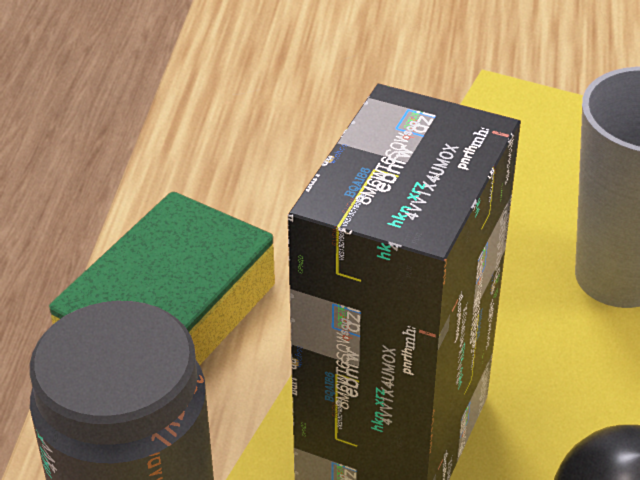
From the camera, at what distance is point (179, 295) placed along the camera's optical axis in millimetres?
664

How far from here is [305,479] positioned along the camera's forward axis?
61.2cm

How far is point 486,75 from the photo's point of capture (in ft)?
2.79

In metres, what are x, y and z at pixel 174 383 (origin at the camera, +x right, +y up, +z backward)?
(-0.050, -0.049, -0.473)

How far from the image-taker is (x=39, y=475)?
24.81 inches

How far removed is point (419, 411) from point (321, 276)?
0.07 meters

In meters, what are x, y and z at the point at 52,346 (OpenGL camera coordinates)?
(-0.094, -0.038, -0.486)

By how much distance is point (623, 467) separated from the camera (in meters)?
0.55

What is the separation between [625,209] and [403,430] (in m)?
0.17

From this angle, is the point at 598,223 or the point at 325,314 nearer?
the point at 325,314

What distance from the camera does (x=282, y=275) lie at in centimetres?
72.5

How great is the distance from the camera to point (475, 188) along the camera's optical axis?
51.6cm

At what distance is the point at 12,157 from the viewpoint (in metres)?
2.05

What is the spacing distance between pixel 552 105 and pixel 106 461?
0.44m

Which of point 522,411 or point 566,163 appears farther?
point 566,163

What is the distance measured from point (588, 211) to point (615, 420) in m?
0.10

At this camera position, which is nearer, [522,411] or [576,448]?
[576,448]
